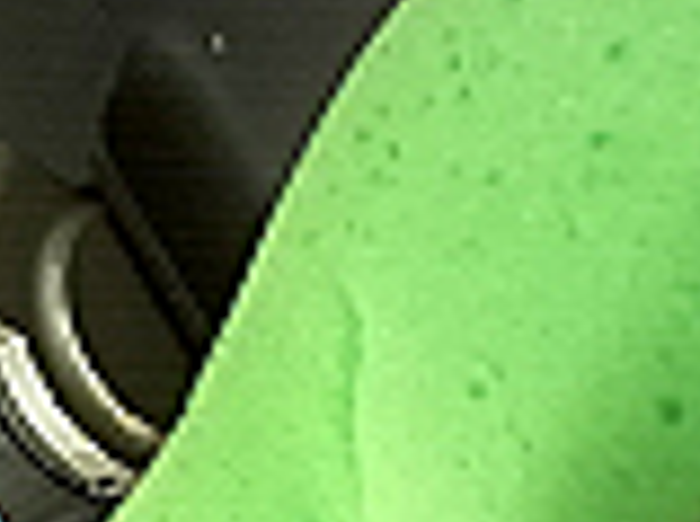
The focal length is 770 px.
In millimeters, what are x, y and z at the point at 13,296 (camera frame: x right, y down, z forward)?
(-111, 12, 255)

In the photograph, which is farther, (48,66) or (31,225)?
(48,66)

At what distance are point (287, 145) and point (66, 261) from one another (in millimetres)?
92

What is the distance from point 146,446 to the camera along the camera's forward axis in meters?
0.263

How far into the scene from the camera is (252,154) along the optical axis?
0.303m

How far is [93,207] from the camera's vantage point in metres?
0.290

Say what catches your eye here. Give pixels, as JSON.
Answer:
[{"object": "sponge", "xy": [668, 296]}]

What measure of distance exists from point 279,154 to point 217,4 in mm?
64

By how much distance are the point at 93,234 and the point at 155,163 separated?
0.037 m

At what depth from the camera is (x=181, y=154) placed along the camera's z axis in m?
0.303

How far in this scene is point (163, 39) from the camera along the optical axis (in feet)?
1.040

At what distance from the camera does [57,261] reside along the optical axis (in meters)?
0.267

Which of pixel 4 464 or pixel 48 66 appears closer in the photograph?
pixel 4 464

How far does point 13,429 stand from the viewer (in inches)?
10.15

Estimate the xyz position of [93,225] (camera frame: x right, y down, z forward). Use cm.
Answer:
(-9.4, -1.3, 28.4)

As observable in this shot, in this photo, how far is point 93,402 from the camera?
25.7cm
